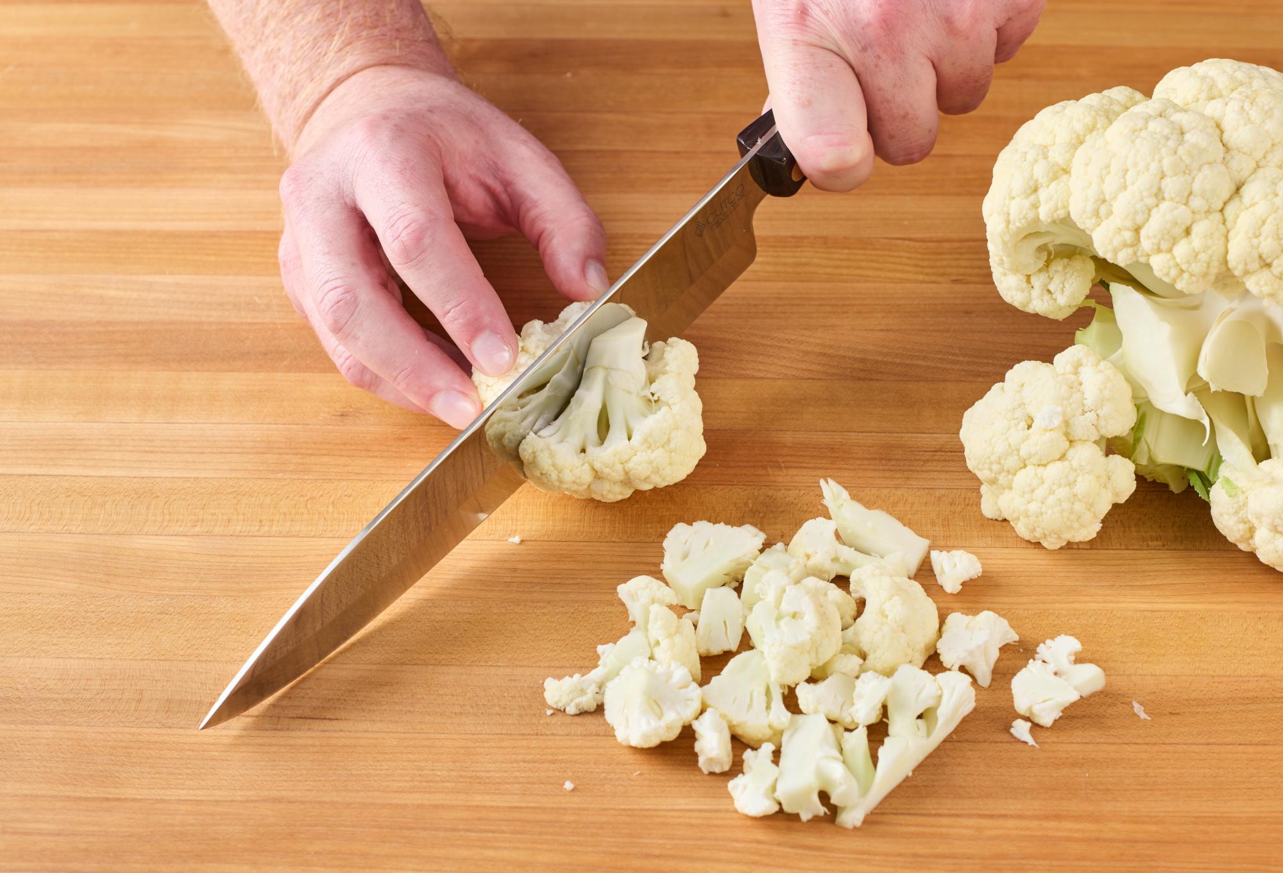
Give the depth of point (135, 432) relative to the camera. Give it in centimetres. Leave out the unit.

58.9

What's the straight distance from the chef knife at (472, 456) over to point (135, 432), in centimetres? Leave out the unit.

12.6

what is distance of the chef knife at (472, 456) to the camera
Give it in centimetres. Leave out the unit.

54.1

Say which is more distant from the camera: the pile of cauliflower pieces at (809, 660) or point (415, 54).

point (415, 54)

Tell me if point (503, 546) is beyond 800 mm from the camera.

no

